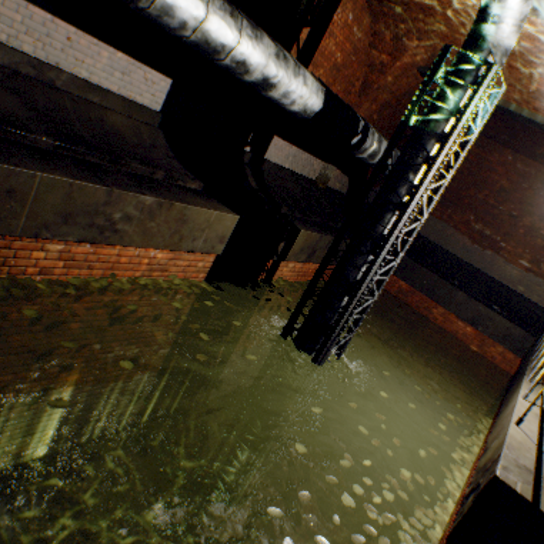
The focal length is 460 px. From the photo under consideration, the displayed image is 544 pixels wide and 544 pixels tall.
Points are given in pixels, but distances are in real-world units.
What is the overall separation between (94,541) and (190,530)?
5.32 ft

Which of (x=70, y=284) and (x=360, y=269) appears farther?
(x=360, y=269)

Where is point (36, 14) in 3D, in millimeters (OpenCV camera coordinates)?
(-2809, -3109, 6015)

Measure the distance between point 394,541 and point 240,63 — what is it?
869 centimetres

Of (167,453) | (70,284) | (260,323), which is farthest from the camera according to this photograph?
(260,323)

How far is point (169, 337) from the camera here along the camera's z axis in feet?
25.2

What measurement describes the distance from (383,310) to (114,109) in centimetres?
974

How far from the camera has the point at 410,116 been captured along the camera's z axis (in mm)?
5846

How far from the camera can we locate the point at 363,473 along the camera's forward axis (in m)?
11.4

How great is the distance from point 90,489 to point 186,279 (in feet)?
11.7

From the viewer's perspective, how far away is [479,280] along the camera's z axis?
1432cm

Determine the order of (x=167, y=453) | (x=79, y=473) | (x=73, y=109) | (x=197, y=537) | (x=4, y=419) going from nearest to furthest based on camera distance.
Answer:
(x=4, y=419)
(x=73, y=109)
(x=79, y=473)
(x=197, y=537)
(x=167, y=453)

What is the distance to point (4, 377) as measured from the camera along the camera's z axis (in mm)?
5720

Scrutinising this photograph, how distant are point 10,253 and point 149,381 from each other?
147 inches

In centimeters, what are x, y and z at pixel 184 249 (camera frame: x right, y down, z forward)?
(-119, -31, 665)

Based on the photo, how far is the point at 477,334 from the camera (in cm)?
1253

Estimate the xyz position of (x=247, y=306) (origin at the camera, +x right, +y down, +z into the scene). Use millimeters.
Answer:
(-420, 688, 9018)

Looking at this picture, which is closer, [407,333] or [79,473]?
[79,473]

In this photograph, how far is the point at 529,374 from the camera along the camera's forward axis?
278 inches

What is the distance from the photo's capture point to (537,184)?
540 inches

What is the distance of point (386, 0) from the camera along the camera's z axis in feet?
31.3

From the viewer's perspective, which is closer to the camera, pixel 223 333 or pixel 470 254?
pixel 223 333

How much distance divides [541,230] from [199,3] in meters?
13.1
